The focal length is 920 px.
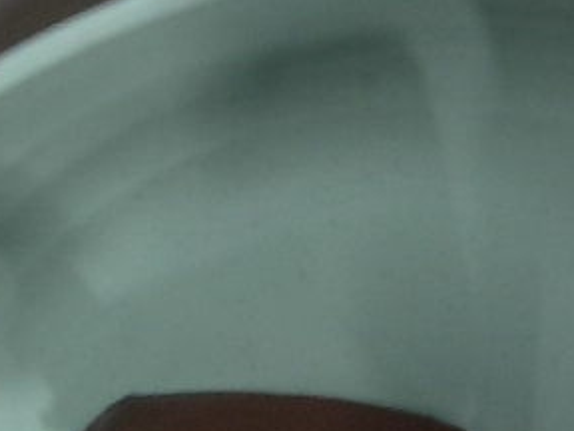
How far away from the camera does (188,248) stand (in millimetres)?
123

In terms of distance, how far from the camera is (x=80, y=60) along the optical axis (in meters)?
0.109

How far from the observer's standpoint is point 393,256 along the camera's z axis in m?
0.126

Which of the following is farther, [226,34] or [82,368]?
[82,368]

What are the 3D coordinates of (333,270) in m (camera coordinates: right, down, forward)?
(0.006, 0.007, 0.126)

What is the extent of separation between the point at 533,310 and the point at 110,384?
0.200 ft

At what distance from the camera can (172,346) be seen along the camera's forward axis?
13.0 centimetres

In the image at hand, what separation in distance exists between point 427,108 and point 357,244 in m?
0.021

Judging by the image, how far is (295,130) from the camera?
0.380 feet

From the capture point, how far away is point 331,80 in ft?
0.369

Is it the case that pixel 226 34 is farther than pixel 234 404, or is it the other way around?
pixel 234 404

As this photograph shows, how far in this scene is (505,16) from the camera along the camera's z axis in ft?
0.359

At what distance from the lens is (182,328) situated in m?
0.128

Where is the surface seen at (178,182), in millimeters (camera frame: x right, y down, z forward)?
(-14, -4, 118)

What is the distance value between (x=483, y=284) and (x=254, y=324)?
0.032m

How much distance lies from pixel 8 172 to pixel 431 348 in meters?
0.064

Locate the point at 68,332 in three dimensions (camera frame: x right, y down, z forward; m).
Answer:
(-0.031, 0.016, 0.128)

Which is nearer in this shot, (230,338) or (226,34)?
(226,34)

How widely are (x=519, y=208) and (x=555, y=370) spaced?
29mm

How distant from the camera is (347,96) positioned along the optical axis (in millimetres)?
114
